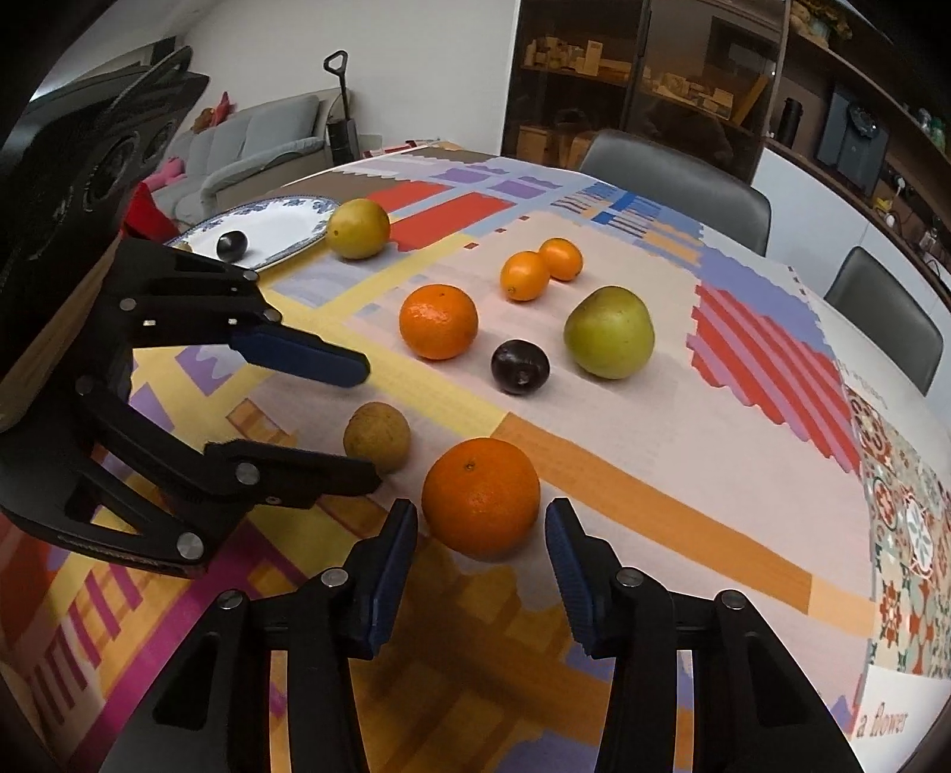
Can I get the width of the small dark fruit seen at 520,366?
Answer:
Around 0.027 metres.
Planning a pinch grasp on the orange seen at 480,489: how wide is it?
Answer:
Around 0.038 metres.
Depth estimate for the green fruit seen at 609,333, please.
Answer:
Around 0.163 metres.
